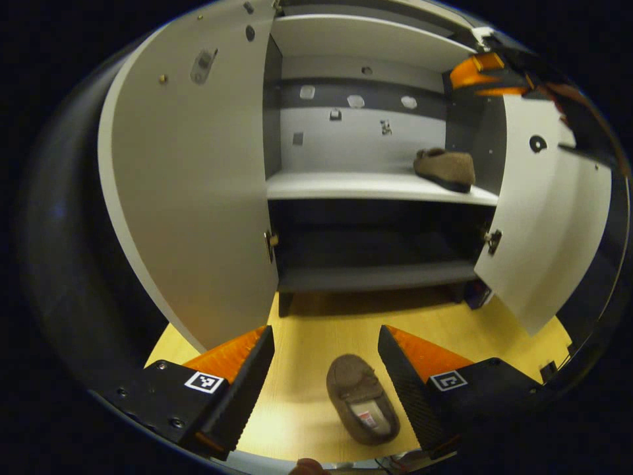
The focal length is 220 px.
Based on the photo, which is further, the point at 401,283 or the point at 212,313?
the point at 401,283

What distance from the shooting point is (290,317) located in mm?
474

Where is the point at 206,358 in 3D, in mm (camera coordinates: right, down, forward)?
(-63, 76, 88)

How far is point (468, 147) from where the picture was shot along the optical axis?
394 millimetres

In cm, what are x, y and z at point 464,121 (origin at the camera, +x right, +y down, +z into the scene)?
(39.2, -36.1, 37.7)

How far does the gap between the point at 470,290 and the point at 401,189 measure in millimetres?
407

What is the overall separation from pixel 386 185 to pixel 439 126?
0.359 m

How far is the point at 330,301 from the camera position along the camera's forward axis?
52.2cm

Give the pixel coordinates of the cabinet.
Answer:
(364,184)

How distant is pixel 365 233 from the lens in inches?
22.75

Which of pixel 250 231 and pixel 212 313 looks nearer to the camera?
pixel 212 313

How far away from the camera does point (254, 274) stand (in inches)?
10.80

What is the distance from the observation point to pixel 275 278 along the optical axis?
376 mm

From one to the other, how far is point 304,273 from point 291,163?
315mm

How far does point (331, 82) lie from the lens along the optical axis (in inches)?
15.66

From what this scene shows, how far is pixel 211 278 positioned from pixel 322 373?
32.1 centimetres

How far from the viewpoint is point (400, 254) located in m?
0.472

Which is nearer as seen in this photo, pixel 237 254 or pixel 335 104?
pixel 237 254
